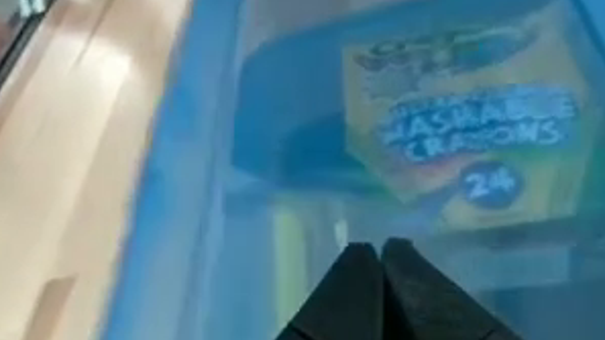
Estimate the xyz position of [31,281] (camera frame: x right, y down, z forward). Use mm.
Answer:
(-114, 47, 277)

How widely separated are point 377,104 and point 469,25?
4.3cm

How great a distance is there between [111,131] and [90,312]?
0.117m

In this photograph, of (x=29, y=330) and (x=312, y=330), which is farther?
(x=29, y=330)

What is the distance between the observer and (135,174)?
0.306 m

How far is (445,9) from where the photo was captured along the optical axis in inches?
8.64

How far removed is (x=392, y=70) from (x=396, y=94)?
0.038 feet

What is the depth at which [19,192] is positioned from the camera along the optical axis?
0.329m

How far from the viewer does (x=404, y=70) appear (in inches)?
8.22

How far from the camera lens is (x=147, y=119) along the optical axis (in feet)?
1.107

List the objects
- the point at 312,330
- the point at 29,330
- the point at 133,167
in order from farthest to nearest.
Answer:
the point at 133,167, the point at 29,330, the point at 312,330

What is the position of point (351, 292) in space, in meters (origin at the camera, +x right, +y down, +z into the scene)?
(0.006, 0.015, 0.083)

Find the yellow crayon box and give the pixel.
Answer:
[463,127]

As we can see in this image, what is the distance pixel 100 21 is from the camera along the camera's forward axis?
17.47 inches

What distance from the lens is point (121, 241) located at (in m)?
0.272

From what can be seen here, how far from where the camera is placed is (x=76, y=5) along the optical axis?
48.0cm

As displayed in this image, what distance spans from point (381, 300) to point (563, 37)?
0.484 feet
